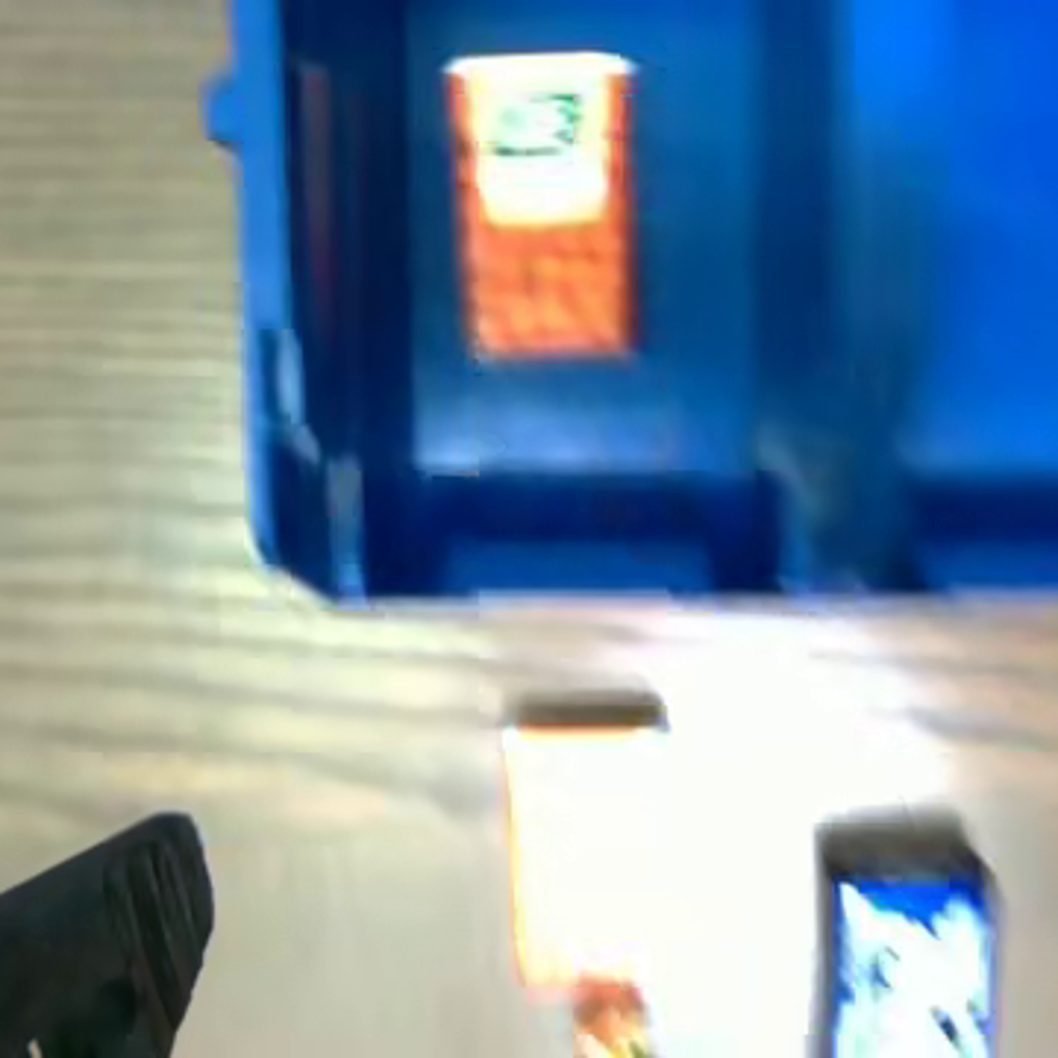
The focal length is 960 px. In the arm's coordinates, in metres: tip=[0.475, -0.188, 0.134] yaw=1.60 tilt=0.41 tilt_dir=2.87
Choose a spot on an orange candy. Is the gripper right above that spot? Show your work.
Orange candy: pixel (542, 201)
Spot straight below the gripper: (613, 632)
Offset right in the image ≈ -0.016 m
Offset up in the image ≈ 0.097 m
Image right, in the arm's axes = (cos(yaw), sin(yaw)) = (cos(1.60), sin(1.60)) = (-0.029, 1.000)
Image up, in the arm's axes = (-sin(yaw), cos(yaw)) = (-1.000, -0.029)
Move = offset right × image right + offset up × image up = -0.016 × (-0.029, 1.000) + 0.097 × (-1.000, -0.029) = (-0.097, -0.019) m
Goal = tip + move = (0.475, -0.188) + (-0.097, -0.019) = (0.378, -0.207) m
Distance to move = √((-0.097)² + (-0.019)²) = 0.099 m
Lined up (within 0.02 m)? 0.099 ≥ 0.02, so no
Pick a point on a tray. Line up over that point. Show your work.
Tray: pixel (1018, 545)
Spot straight below the gripper: (613, 632)
Offset right in the image ≈ 0.091 m
Offset up in the image ≈ 0.024 m
Image right, in the arm's axes = (cos(yaw), sin(yaw)) = (cos(1.60), sin(1.60)) = (-0.029, 1.000)
Image up, in the arm's axes = (-sin(yaw), cos(yaw)) = (-1.000, -0.029)
Move = offset right × image right + offset up × image up = 0.091 × (-0.029, 1.000) + 0.024 × (-1.000, -0.029) = (-0.027, 0.090) m
Goal = tip + move = (0.475, -0.188) + (-0.027, 0.090) = (0.448, -0.098) m
Distance to move = √((-0.027)² + 0.090²) = 0.094 m
Lined up before moving (within 0.02 m)? 0.094 ≥ 0.02, so no
